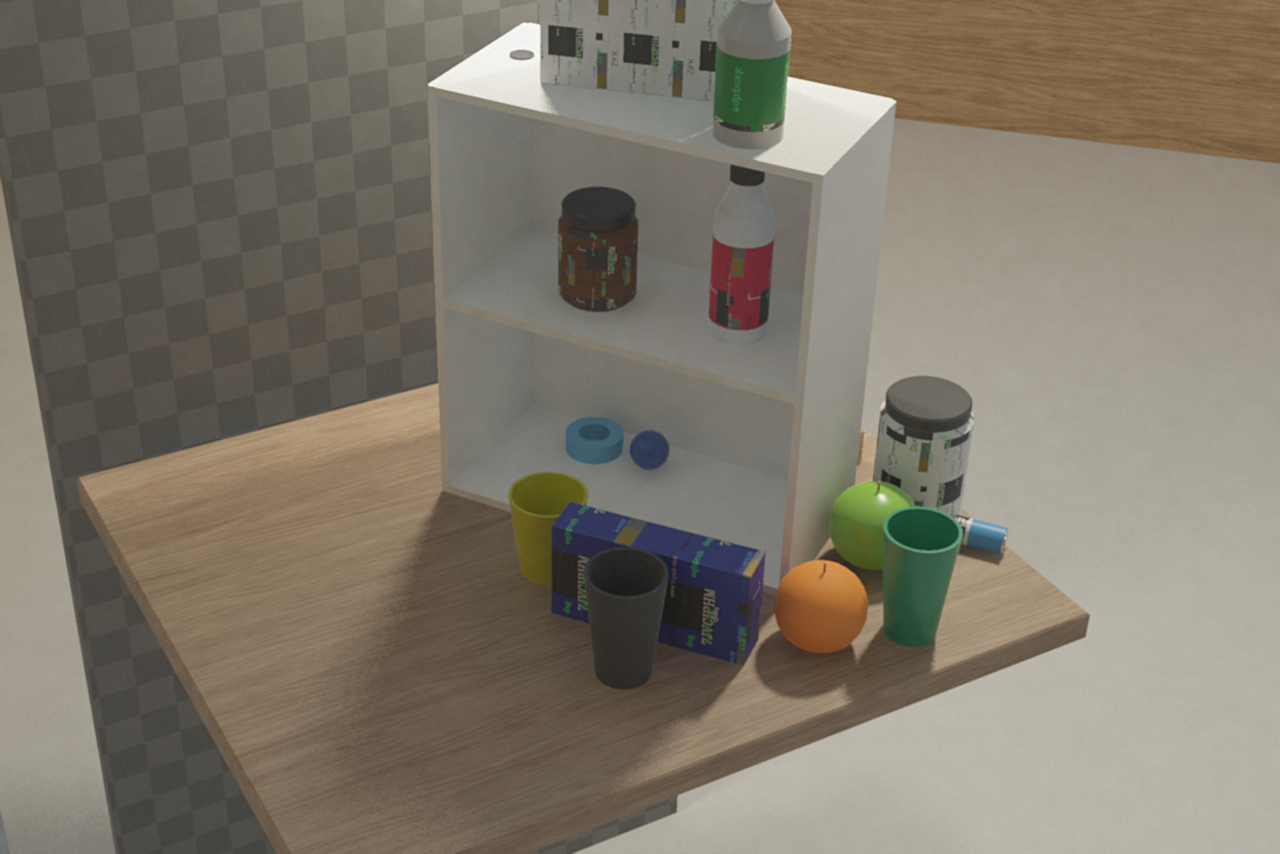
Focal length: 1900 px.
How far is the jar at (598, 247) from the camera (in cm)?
170.1
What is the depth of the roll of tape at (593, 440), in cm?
190.0
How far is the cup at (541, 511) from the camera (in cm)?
174.2
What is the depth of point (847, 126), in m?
1.576
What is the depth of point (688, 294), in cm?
175.4
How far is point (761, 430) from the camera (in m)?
1.856
